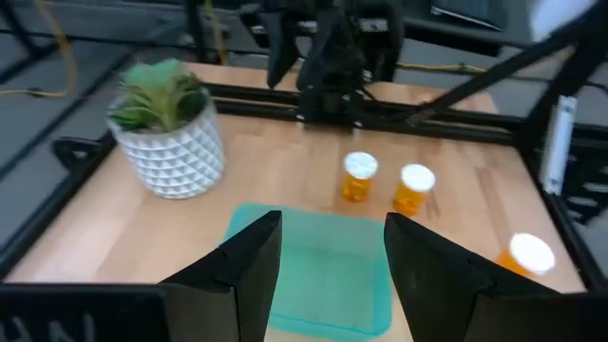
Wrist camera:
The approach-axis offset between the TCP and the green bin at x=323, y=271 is 23.1 cm.
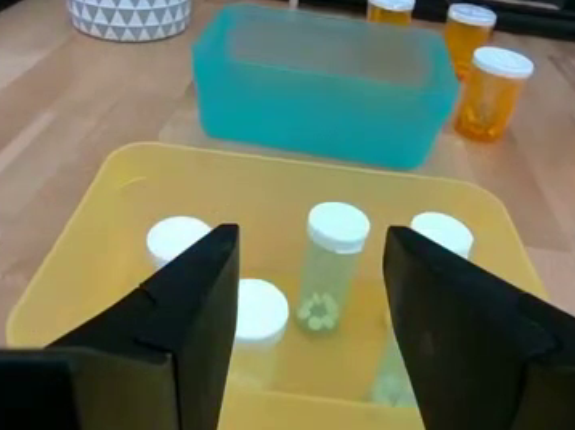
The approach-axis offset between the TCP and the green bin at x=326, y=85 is 25.1 cm.
